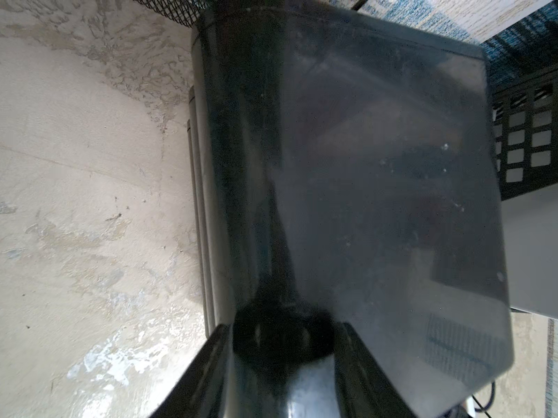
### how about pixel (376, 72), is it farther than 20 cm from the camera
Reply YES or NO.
NO

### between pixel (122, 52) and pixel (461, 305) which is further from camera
Pixel (122, 52)

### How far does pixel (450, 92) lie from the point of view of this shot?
13.5 cm

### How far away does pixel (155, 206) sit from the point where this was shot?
23.4 cm

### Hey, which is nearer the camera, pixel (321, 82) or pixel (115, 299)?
Pixel (321, 82)

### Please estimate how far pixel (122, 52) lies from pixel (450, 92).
27.6 cm

